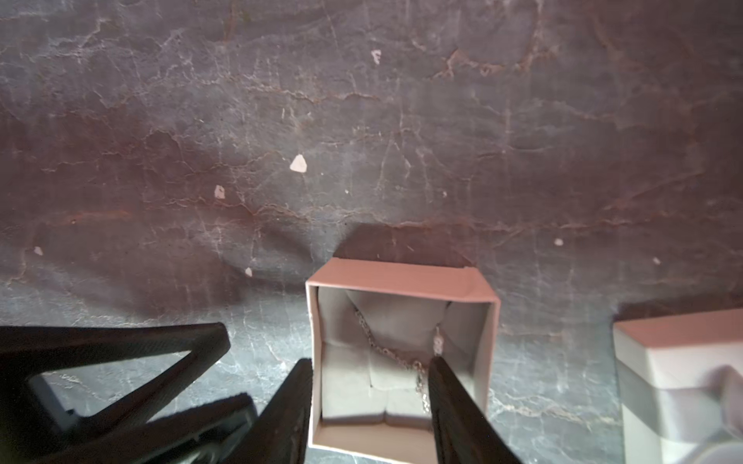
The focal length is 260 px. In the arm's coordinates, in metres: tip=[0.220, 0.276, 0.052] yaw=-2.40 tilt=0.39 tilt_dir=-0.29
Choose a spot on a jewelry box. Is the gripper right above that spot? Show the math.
Jewelry box: at (401, 275)
Going straight down, the gripper lands at: (376, 347)
Gap right in the picture ≈ 0.009 m
Gap up in the picture ≈ 0.027 m
Picture right, in the arm's axes = (cos(yaw), sin(yaw)) = (cos(-2.40), sin(-2.40)) = (-0.737, -0.675)
Picture up, in the arm's axes = (-sin(yaw), cos(yaw)) = (0.675, -0.737)
Move = gap right · picture right + gap up · picture up = 0.009 · (-0.737, -0.675) + 0.027 · (0.675, -0.737) = (0.012, -0.026) m
Target = tip + move = (0.220, 0.276) + (0.012, -0.026) = (0.232, 0.250) m
Distance to move = √(0.012² + (-0.026)²) = 0.029 m
Lined up (within 0.02 m)? 0.029 ≥ 0.02, so no
